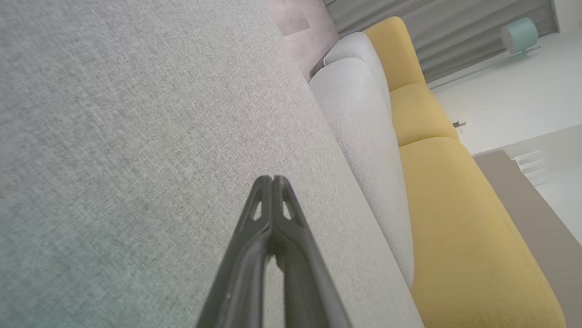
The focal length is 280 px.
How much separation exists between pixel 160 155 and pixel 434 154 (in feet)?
5.23

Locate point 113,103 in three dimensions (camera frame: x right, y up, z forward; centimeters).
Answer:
(-8.0, 2.7, 11.9)

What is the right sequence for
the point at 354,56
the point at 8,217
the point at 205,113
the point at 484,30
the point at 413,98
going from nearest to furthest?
the point at 8,217 → the point at 205,113 → the point at 354,56 → the point at 413,98 → the point at 484,30

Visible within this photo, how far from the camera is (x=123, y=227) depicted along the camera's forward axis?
0.11m

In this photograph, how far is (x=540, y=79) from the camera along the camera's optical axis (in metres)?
2.33

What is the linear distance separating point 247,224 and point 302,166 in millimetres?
182

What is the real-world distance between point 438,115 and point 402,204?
1271 millimetres

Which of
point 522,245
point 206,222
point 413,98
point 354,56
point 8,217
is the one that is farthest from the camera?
point 413,98

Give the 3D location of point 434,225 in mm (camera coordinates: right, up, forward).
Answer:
(530, -230, 1066)

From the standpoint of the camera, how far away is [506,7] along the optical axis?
3.06 m

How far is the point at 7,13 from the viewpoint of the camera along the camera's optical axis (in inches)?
3.62

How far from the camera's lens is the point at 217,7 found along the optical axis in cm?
22.4

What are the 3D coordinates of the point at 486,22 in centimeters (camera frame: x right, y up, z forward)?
(218.6, 158.4, 316.9)

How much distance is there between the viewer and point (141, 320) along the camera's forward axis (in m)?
0.11

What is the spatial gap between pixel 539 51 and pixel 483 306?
326.0cm

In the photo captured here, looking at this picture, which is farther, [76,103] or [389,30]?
[389,30]

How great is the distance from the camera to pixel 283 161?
0.759 ft

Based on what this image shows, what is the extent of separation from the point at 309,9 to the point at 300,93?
8.004ft

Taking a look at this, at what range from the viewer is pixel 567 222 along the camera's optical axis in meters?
1.49

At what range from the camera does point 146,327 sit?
10.7 cm

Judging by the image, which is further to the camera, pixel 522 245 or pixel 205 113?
pixel 522 245

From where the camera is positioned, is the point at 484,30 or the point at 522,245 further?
the point at 484,30

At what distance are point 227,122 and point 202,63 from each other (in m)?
0.04
